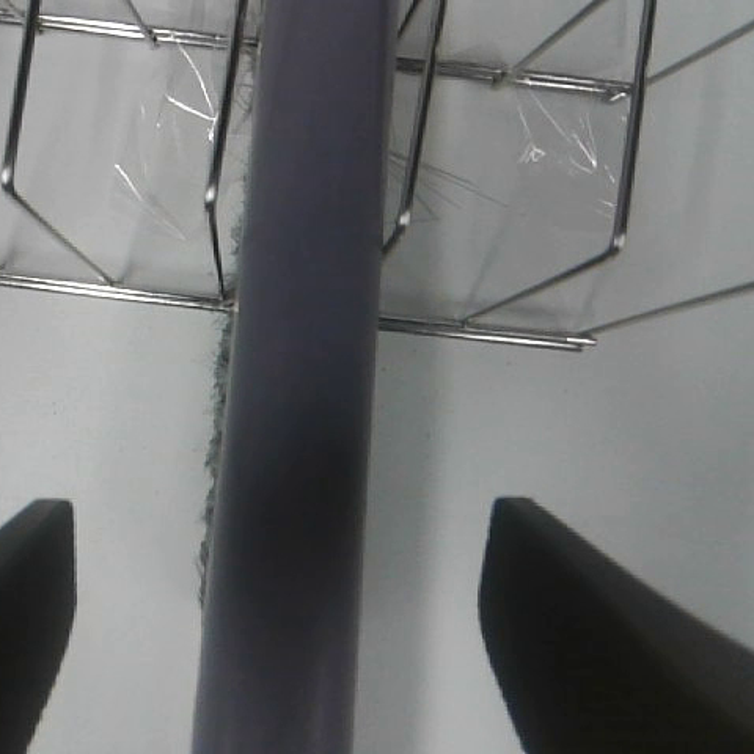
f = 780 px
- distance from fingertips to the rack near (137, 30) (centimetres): 19.1
